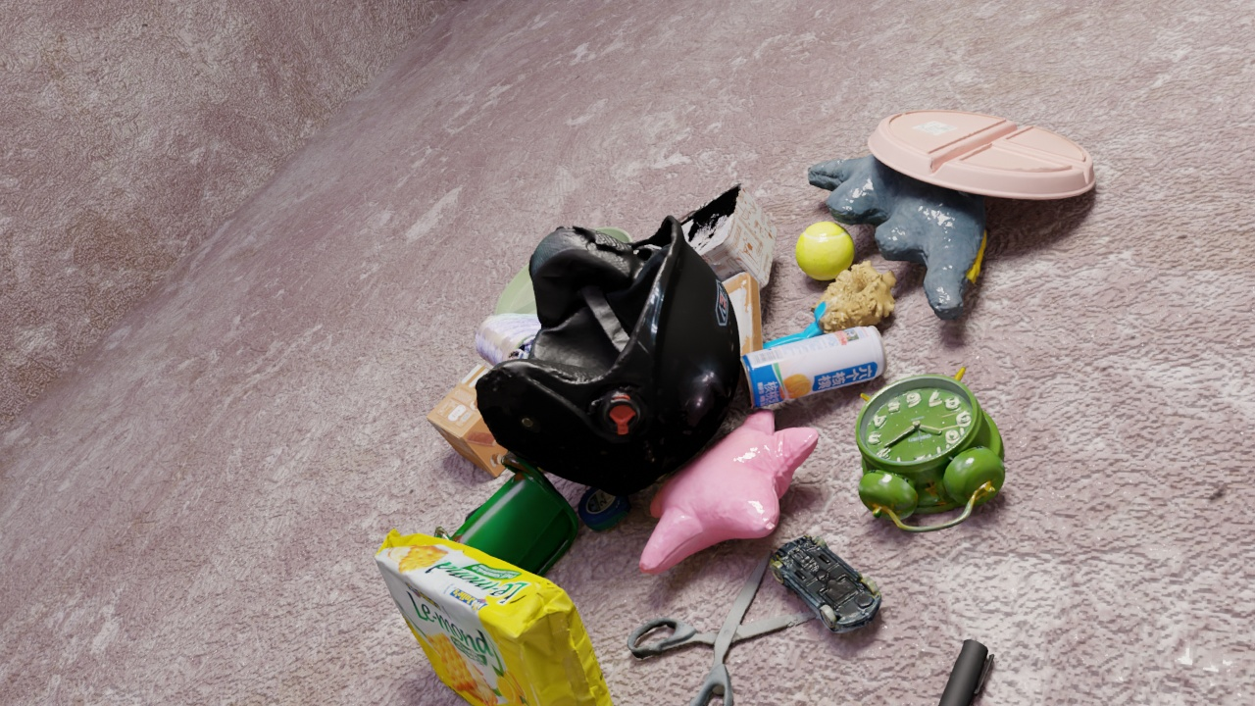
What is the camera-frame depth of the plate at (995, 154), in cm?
94.0
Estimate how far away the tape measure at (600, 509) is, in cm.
91.0
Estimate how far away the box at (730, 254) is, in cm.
101.4
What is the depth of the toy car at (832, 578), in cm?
70.9
